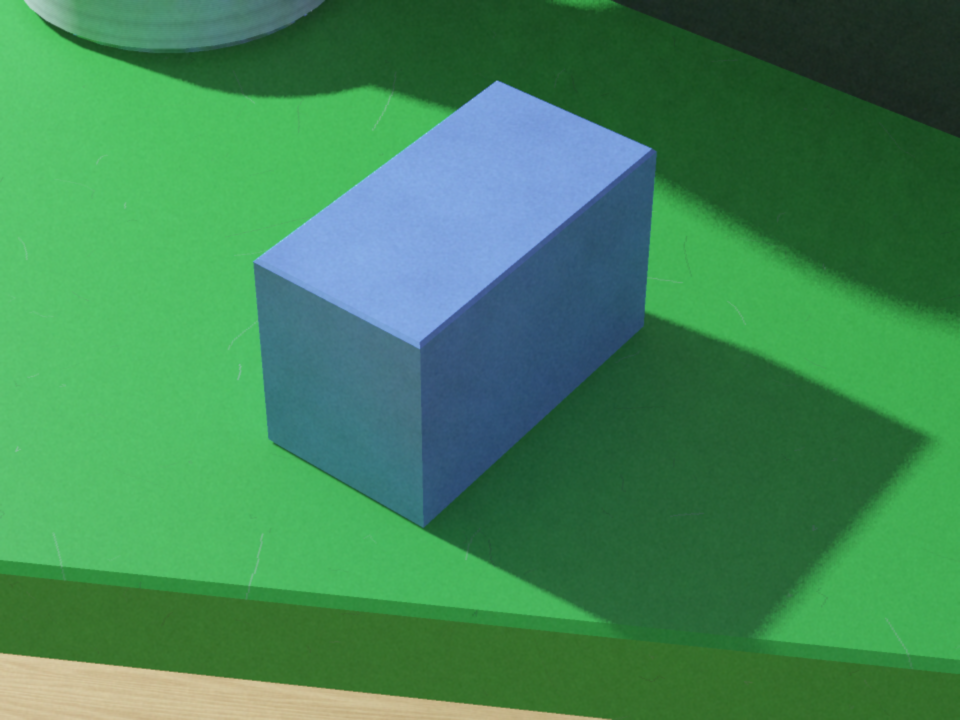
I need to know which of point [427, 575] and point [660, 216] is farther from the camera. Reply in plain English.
Point [660, 216] is further.
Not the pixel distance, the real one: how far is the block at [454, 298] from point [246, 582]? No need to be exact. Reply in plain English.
The distance is about 3 in.
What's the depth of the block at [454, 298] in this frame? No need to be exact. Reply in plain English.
17 in, roughly.
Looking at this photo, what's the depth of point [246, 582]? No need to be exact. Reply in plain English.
Around 17 in.
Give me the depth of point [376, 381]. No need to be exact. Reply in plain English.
17 in or so.
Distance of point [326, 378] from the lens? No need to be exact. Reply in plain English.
Its depth is about 17 in.
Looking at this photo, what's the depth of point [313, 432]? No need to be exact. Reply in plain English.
It's 18 in away.
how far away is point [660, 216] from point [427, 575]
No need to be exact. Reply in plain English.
~5 in
